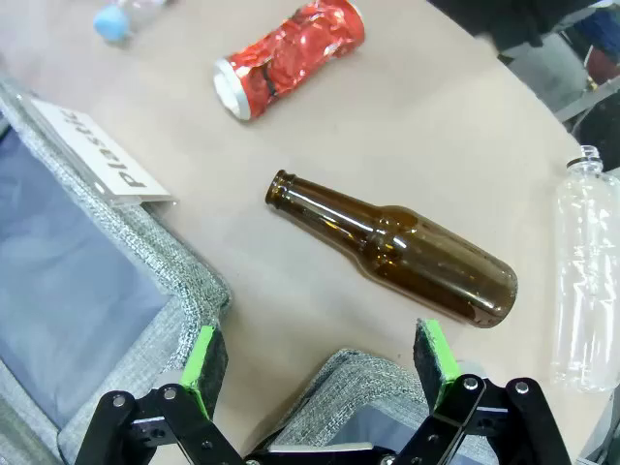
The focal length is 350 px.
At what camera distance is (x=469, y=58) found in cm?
30.7

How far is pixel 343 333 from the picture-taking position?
0.830 ft

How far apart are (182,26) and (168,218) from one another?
0.598ft

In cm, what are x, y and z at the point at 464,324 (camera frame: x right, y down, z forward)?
(12.8, 7.1, 26.7)

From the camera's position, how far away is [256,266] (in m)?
0.251

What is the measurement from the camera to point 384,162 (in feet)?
0.903

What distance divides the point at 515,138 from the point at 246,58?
0.266 m

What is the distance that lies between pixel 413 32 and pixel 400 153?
142 millimetres

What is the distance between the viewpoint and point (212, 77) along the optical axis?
264 millimetres

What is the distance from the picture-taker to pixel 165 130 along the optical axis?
254 millimetres

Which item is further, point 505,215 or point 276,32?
point 505,215

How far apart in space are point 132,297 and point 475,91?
0.355 meters

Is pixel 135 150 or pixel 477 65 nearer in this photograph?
pixel 135 150

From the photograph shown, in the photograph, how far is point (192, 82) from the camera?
10.30 inches

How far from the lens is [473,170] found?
28.8 cm

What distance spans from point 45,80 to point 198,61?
0.160 metres

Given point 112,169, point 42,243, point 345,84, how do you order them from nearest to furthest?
point 112,169, point 42,243, point 345,84

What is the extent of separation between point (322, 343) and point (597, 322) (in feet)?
1.049

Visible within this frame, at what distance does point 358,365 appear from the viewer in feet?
0.733

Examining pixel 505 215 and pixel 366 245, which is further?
pixel 505 215

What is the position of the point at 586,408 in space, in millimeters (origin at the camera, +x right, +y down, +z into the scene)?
(321, 197, 279)

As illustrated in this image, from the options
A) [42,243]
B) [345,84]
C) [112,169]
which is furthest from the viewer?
[345,84]

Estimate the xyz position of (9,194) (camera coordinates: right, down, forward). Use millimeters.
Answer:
(-259, -38, 219)
